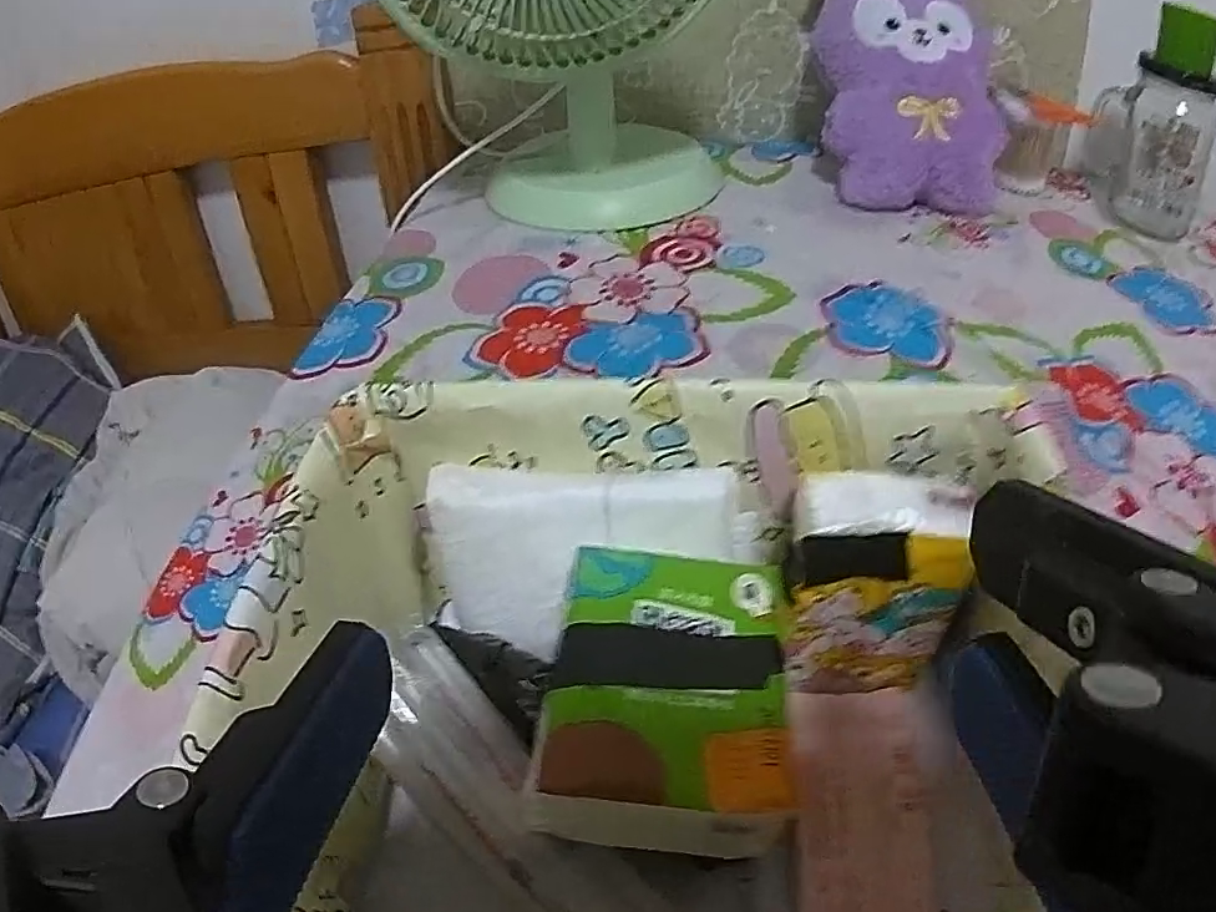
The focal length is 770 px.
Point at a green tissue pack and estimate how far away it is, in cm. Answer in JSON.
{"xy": [670, 670], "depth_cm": 16.0}
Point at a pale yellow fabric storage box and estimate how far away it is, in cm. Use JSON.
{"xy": [358, 460], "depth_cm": 19.8}
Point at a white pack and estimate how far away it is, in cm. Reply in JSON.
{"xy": [572, 536], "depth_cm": 19.9}
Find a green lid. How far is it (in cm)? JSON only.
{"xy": [1187, 42], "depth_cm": 41.3}
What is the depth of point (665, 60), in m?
0.595
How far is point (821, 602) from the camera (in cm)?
19.8
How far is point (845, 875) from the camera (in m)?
0.171
